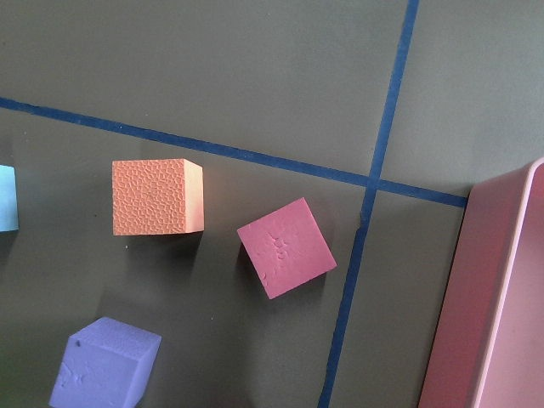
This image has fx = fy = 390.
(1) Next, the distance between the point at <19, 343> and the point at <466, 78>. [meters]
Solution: ~0.494 metres
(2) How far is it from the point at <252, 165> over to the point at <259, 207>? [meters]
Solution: ~0.041 metres
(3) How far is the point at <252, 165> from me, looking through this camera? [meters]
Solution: ~0.371 metres
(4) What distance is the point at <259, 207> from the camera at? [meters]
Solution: ~0.370 metres
